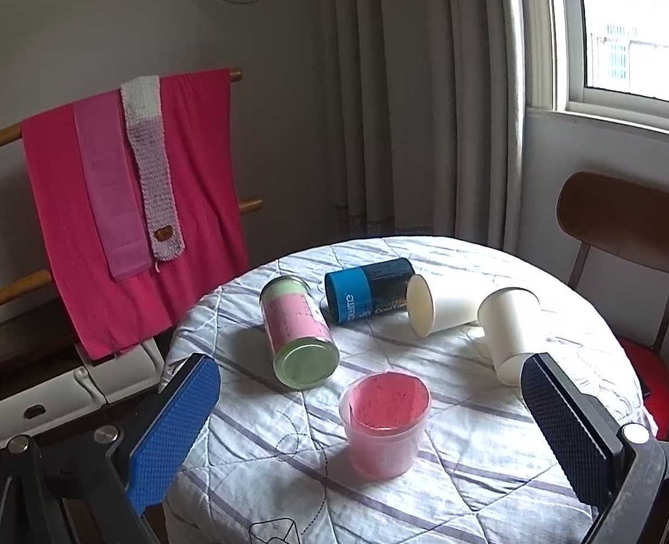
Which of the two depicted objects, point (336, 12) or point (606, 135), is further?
point (336, 12)

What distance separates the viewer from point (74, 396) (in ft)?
3.292

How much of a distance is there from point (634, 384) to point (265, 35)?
5.294ft

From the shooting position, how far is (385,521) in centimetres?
21.9

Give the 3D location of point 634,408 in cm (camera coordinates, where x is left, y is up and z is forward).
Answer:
(-29.8, -14.6, 25.6)

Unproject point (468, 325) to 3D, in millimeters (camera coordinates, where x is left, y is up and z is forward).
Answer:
(-160, -66, 415)

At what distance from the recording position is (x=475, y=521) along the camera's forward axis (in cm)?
20.6

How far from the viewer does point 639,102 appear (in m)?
0.644

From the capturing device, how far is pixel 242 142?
138.4 cm

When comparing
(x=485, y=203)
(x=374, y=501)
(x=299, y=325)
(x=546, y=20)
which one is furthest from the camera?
(x=485, y=203)

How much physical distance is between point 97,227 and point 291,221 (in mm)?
867

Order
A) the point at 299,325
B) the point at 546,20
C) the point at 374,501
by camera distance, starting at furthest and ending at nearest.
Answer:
the point at 546,20, the point at 299,325, the point at 374,501

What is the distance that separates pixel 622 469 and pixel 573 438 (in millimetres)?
18

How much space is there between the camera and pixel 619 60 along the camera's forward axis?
0.664 m

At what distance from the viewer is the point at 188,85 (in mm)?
973

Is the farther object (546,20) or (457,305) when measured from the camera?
(546,20)

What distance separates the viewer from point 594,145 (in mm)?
713

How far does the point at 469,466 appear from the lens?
25.0cm

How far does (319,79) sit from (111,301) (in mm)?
1231

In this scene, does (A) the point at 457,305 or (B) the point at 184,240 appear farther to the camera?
(B) the point at 184,240

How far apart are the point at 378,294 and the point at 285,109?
49.44 inches

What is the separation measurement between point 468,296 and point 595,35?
3.195 feet

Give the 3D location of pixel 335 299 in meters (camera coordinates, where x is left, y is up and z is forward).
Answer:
(-0.001, -0.032, 0.425)
